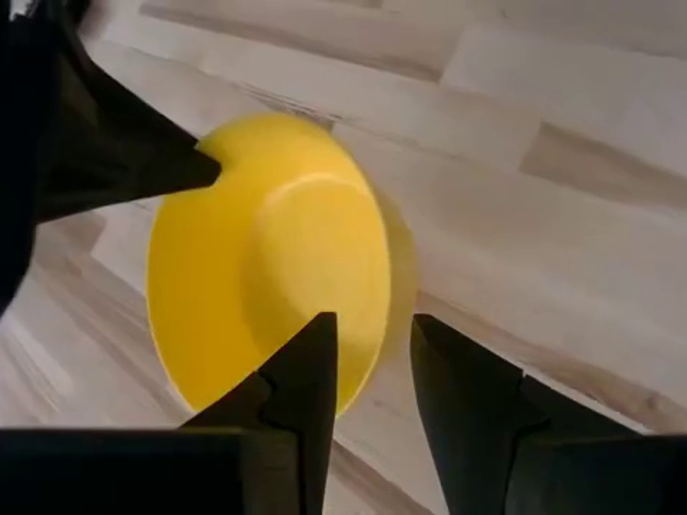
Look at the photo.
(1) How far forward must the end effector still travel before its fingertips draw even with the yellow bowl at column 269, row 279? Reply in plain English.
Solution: The approach-axis offset between the TCP and the yellow bowl at column 269, row 279 is 10.0 cm.
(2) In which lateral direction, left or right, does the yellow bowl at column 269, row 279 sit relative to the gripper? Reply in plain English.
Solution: The side of the gripper that the yellow bowl at column 269, row 279 is on is the left.
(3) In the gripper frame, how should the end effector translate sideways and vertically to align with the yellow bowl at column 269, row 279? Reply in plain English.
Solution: The alignment correction needed for the yellow bowl at column 269, row 279 in the gripper's own frame is 4.1 cm left and 2.5 cm down.
